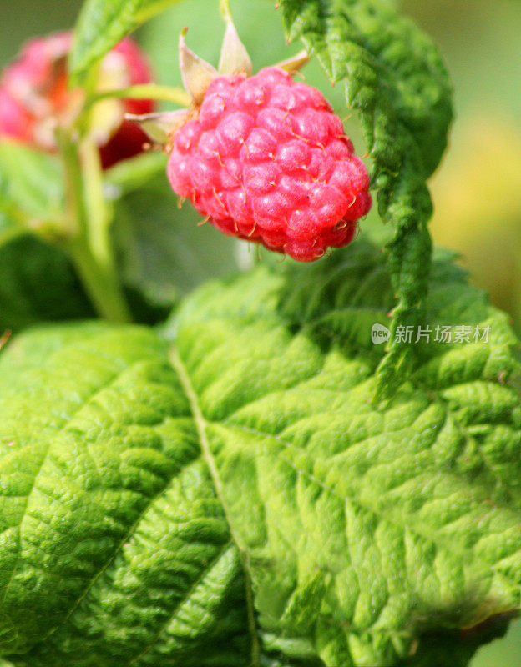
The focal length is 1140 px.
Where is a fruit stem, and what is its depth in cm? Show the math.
Position in the image: (91, 228)
Edge pixels: (63, 132), (109, 320)
Apparent size = √((109 − 63)² + (320 − 132)²) = 194 px
Actual size ≈ 2.7 cm
Depth = focal length × actual size ÷ apparent size = 1140 × 2.7 ÷ 194 = 15.9 cm
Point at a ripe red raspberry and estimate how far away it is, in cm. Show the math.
Position in the image: (271, 165)
Edge pixels: (194, 108), (355, 228)
Apparent size = √((355 − 194)² + (228 − 108)²) = 201 px
Actual size ≈ 2.0 cm
Depth = focal length × actual size ÷ apparent size = 1140 × 2.0 ÷ 201 = 11.3 cm
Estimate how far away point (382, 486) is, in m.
0.119
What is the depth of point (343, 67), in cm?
11.0
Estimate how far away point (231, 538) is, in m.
0.120
